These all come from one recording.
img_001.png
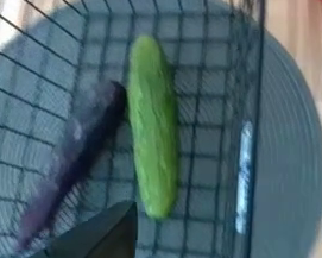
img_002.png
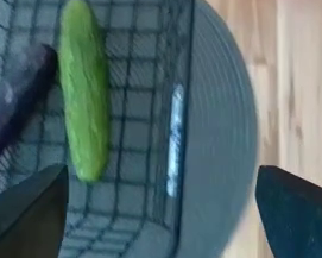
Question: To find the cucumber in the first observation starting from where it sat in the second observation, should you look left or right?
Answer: right

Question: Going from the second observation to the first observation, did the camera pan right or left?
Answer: left

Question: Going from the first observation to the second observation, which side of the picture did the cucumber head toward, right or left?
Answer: left

